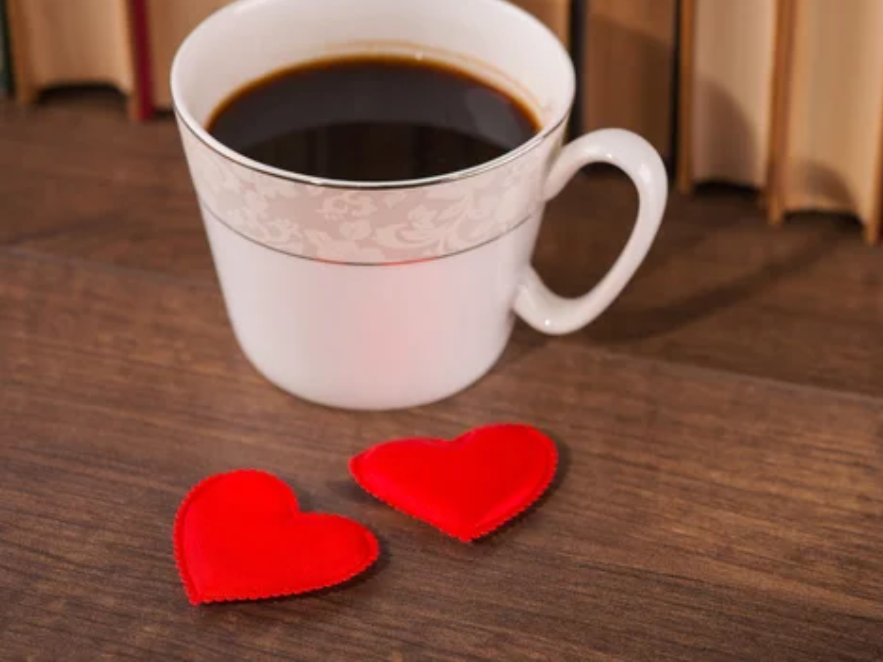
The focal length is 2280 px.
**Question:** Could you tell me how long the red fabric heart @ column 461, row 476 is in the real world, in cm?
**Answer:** 4.0 cm

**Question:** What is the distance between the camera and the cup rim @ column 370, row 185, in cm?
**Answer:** 43.8 cm

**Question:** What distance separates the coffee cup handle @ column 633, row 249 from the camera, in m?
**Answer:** 0.473 m

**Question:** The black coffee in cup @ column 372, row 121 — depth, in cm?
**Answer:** 49.2 cm

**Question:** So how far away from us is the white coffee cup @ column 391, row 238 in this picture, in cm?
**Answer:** 44.7 cm

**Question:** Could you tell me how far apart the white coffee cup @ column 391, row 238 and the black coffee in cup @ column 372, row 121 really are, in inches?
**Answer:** 2.1 in

